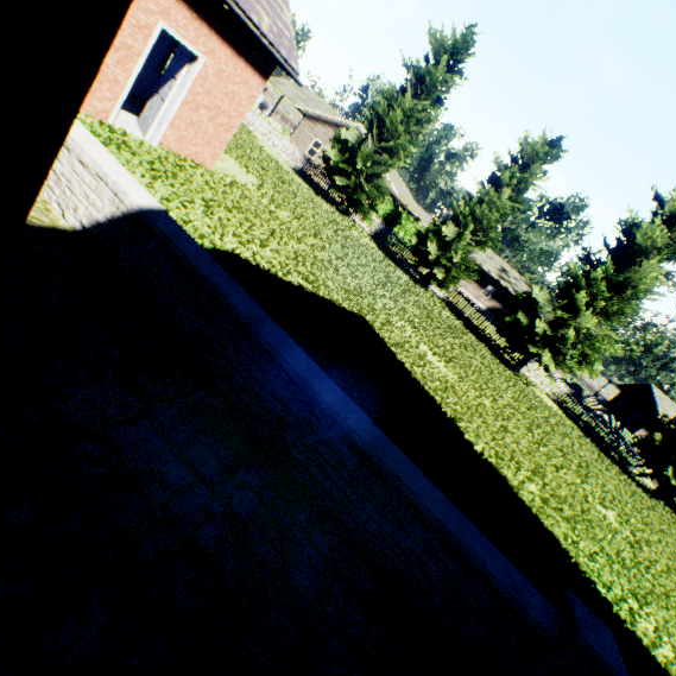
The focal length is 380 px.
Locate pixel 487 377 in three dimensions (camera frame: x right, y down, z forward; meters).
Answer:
(5.67, 1.47, 14.30)

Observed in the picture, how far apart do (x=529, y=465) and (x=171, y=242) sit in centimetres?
896

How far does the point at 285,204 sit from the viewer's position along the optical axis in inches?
531

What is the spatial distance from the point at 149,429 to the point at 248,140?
70.2 ft

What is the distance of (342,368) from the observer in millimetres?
6006

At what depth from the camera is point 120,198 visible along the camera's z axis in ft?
12.5

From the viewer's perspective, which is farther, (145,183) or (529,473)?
(529,473)

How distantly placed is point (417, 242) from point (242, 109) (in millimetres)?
13793

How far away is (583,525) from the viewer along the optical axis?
324 inches

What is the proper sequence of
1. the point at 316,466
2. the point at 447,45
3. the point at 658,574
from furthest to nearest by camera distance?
the point at 447,45, the point at 658,574, the point at 316,466

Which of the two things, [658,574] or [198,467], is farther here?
[658,574]

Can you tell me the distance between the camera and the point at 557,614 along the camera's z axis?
9.90 feet

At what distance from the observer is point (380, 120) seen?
70.8 ft

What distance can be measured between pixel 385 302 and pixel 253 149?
12.7 metres

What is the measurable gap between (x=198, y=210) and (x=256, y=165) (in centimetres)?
977

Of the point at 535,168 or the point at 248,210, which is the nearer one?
the point at 248,210

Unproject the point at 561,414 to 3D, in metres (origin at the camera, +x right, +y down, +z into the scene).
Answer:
(13.03, 4.42, 22.04)

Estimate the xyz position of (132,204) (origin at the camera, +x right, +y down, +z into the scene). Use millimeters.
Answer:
(-2014, -1308, 3731)

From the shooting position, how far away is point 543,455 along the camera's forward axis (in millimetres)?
10903

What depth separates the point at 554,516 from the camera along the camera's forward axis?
734cm

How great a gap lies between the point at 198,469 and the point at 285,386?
0.95 metres

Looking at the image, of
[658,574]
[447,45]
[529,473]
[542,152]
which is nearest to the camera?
[529,473]

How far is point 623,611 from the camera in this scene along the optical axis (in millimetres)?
6334
